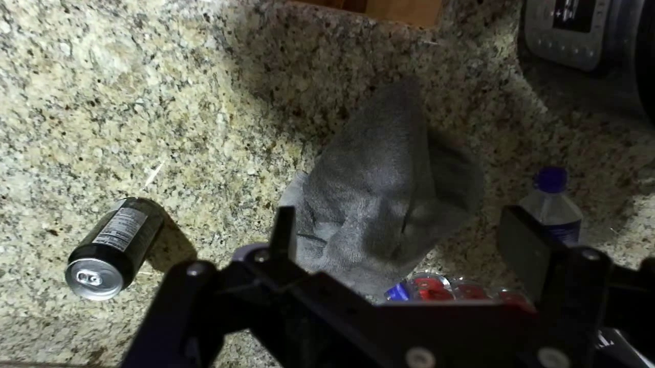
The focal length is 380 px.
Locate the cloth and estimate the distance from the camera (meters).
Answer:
[371,184], 0.381 meters

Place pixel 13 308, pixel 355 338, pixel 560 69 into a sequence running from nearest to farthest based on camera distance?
pixel 355 338
pixel 560 69
pixel 13 308

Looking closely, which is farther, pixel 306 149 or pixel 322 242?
pixel 306 149

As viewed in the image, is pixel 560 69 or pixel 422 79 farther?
pixel 422 79

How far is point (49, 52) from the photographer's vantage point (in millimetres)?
391

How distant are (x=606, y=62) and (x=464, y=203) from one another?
0.217m

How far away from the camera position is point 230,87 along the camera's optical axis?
1.377 ft

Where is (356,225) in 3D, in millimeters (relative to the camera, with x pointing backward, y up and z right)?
(-382, -41, 27)

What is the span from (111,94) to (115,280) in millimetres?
201

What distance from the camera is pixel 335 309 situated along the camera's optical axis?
85 millimetres

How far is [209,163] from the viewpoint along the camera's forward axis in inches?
18.08

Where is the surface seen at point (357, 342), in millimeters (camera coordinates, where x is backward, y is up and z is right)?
(-74, -31, 5)

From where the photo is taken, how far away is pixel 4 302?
533 millimetres

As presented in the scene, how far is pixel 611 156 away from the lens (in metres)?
0.495

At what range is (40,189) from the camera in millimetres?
459

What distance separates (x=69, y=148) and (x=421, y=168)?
40.7 centimetres

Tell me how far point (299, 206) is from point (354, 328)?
375 millimetres

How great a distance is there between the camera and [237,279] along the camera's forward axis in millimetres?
113
